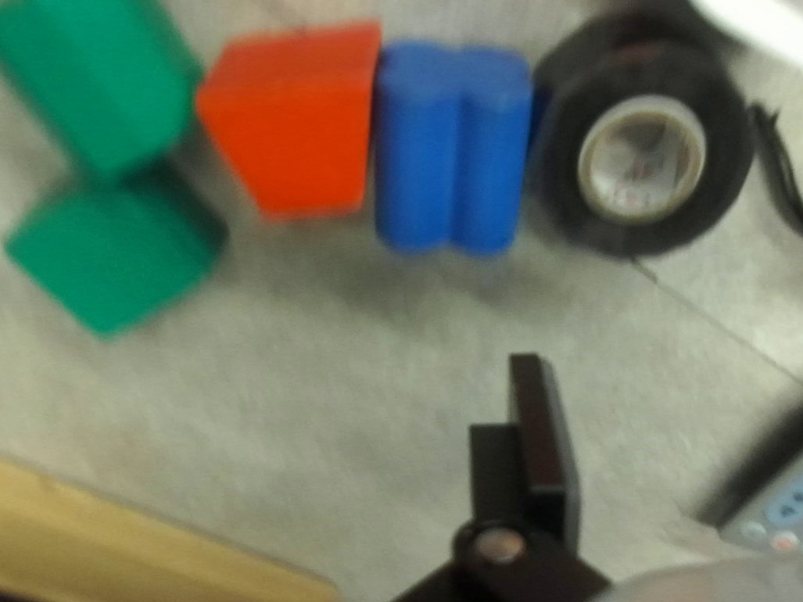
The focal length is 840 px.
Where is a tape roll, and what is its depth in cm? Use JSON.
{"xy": [641, 136], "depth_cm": 20.8}
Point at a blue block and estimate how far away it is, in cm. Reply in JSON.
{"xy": [453, 92], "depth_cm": 19.0}
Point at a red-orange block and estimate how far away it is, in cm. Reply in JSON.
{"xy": [287, 89], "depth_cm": 18.4}
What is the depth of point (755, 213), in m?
0.252
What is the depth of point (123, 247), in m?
0.221
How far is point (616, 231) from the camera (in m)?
0.220
